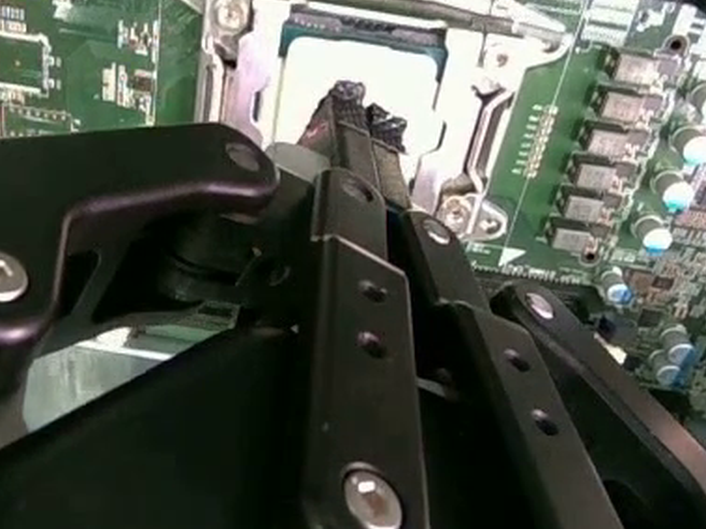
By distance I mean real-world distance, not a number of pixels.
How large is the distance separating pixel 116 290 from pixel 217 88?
10.3cm

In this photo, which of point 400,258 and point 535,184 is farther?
point 535,184

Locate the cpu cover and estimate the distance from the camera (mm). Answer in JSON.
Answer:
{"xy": [499, 30], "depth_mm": 186}

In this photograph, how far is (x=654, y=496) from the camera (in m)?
0.099

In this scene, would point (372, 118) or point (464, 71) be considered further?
point (464, 71)

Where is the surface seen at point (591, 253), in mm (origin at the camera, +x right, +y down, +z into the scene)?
(70, -4, 227)

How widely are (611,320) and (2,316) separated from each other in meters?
0.187

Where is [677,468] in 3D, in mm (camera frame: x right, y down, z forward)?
(40, 25, 99)

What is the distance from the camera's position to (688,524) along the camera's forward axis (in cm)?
9.4

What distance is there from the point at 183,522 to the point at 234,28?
14.5cm

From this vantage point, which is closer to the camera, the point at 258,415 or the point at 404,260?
the point at 258,415

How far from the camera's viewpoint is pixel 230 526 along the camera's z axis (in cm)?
6.5

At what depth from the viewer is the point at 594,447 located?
10.5cm

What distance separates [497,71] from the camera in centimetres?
18.9

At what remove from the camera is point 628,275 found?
23.0cm

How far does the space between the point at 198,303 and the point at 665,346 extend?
178mm

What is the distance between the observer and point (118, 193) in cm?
8.9

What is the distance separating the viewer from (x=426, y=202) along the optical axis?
0.209 metres
